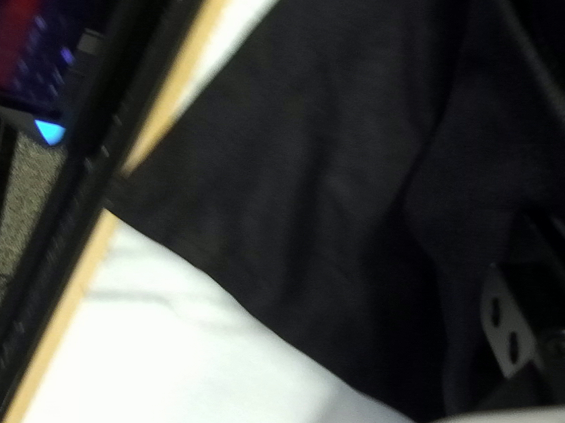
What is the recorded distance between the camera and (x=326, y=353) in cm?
26.4

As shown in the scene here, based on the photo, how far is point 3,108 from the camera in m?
0.24

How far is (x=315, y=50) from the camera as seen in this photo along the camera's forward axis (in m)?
0.23

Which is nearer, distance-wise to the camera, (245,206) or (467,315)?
(467,315)

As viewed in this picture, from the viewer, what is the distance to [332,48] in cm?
23.1

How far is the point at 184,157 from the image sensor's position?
0.823 feet

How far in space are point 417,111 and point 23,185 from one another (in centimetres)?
107.6

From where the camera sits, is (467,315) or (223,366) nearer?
(467,315)

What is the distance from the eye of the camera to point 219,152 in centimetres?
24.7

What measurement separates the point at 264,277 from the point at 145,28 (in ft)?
0.32

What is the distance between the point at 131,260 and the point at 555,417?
0.22m

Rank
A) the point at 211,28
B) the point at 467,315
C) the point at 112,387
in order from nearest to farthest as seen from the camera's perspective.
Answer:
the point at 467,315 → the point at 211,28 → the point at 112,387

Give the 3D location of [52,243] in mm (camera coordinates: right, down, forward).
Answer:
(-90, 13, 277)

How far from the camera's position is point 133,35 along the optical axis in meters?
0.25

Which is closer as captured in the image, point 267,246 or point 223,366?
point 267,246

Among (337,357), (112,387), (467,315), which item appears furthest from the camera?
(112,387)

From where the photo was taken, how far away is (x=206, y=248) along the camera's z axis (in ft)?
0.85

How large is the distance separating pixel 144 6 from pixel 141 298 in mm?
112

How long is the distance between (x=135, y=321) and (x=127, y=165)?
6.7 centimetres

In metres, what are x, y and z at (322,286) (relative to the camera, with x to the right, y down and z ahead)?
(0.014, 0.027, 0.255)

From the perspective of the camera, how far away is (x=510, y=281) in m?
0.14

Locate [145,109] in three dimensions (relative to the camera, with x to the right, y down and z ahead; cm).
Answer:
(-4.9, -3.6, 25.4)

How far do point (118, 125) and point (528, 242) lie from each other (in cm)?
16.2
